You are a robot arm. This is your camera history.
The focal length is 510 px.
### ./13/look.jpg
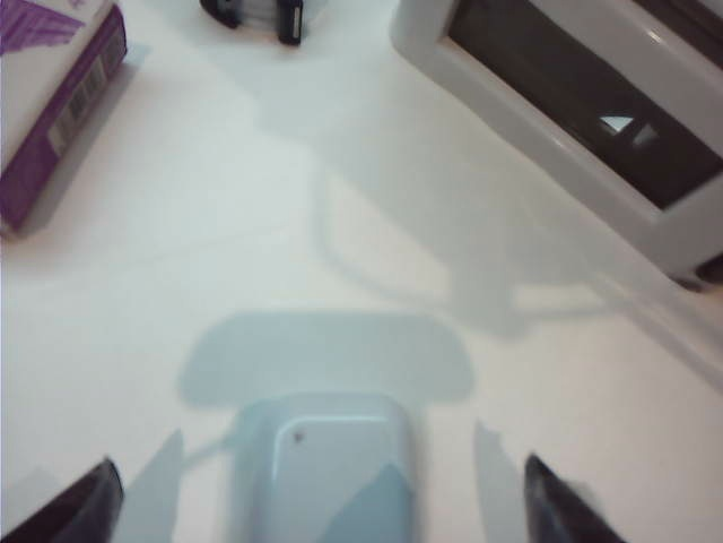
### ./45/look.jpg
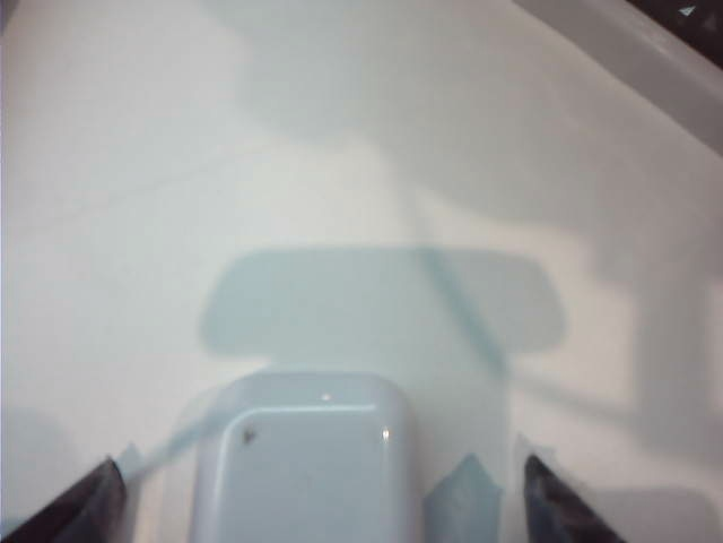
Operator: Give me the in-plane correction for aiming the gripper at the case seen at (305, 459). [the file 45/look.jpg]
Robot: left: 3mm and up: 2mm
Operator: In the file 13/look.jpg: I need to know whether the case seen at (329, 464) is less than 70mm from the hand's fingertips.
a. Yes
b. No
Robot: a
